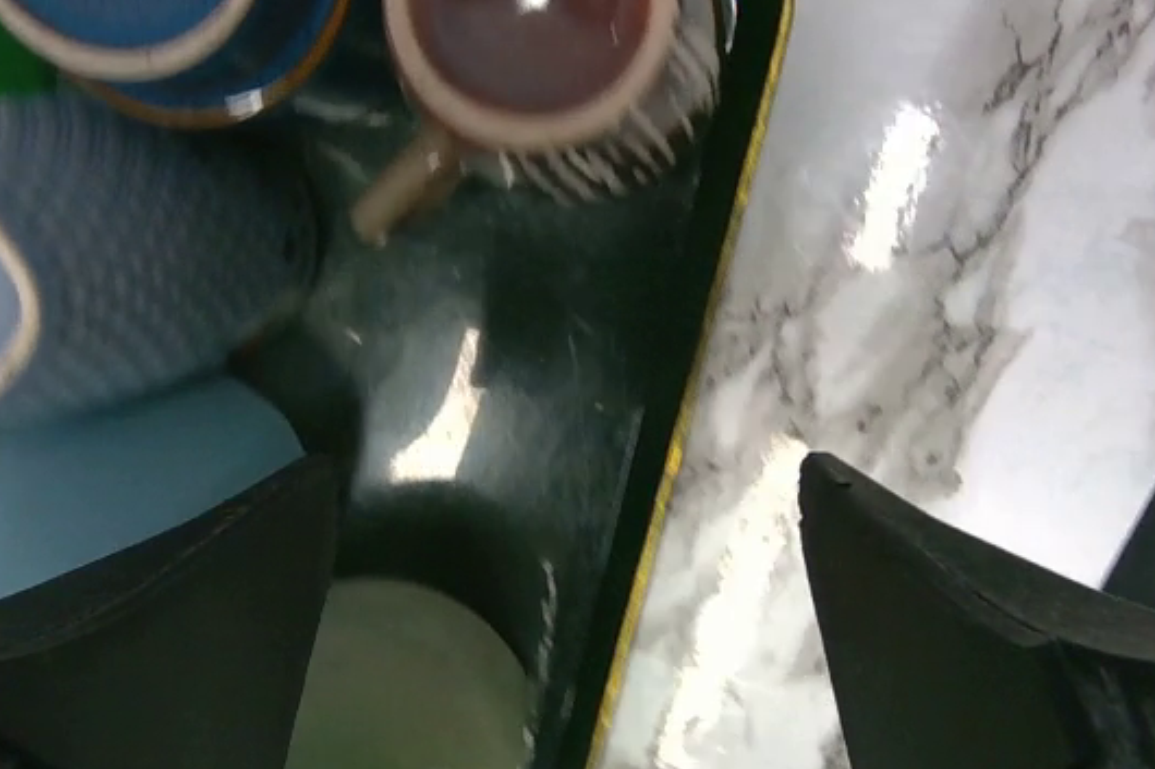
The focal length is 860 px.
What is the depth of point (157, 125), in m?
0.17
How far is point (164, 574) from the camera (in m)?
0.09
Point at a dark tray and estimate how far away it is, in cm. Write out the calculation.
Location: (515, 345)
Edges: (322, 289), (690, 387)
Span in the image = √((690 - 322)² + (387 - 289)²) = 381 px
Actual span ≈ 10.0 cm
Distance from the camera = focal length · actual span / span in the image = 860 · 10.0 / 381 = 22.6 cm
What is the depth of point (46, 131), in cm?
14.8
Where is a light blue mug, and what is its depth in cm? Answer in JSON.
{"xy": [35, 504], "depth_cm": 15.9}
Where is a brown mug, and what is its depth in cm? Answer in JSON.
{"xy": [548, 7], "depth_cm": 12.0}
